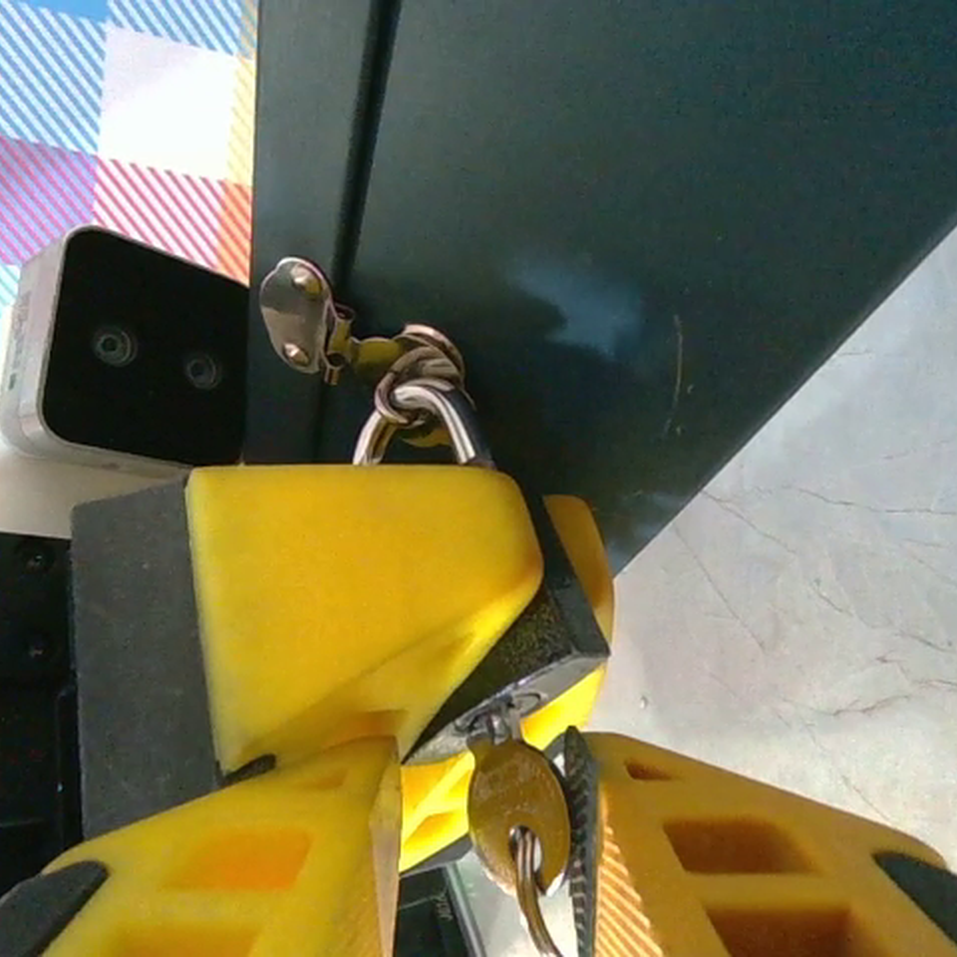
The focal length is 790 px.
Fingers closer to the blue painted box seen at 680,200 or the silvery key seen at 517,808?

The silvery key

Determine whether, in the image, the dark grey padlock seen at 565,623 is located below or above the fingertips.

Above

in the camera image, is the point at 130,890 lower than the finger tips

Yes

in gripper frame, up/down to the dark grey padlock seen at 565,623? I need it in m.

0.022 meters up

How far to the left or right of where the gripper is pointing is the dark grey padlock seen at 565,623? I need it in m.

0.009 meters right

